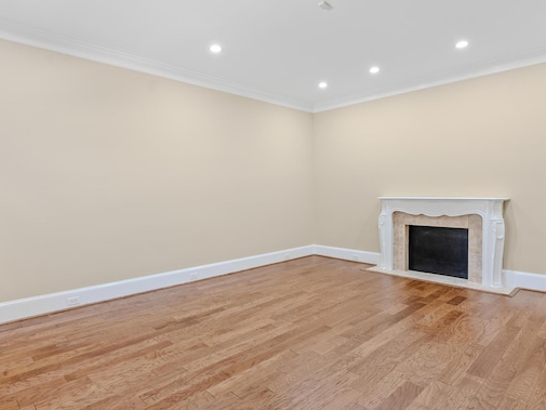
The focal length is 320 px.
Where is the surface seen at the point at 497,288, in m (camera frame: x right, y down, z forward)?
(2.82, 1.04, 4.14)

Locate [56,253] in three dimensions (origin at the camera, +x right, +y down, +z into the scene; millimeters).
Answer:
(-2330, 521, 3413)

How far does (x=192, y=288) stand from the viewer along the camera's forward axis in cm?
429

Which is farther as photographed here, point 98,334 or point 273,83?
point 273,83

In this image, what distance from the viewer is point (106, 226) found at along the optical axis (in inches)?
148

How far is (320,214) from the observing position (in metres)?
6.30

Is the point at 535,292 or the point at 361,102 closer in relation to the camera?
the point at 535,292

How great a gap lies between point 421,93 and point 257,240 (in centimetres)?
345

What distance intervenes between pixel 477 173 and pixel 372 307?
8.19 ft

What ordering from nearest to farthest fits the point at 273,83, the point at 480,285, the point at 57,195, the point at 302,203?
1. the point at 57,195
2. the point at 480,285
3. the point at 273,83
4. the point at 302,203

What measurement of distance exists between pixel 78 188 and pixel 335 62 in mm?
3514

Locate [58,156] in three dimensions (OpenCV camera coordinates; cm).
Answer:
(-232, -53, 340)

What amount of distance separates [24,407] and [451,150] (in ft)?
17.3

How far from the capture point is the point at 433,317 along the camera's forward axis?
10.6 ft

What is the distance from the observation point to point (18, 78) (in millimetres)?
3141

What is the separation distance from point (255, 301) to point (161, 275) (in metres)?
1.39

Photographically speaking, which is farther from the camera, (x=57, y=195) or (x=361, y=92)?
(x=361, y=92)

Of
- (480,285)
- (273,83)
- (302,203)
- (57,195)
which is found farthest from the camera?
(302,203)

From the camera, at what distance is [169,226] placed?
4341mm

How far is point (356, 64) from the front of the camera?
14.1ft

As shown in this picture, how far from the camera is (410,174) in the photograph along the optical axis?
16.7 feet

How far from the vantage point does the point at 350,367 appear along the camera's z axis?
233cm

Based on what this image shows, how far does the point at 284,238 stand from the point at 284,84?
2.65 meters
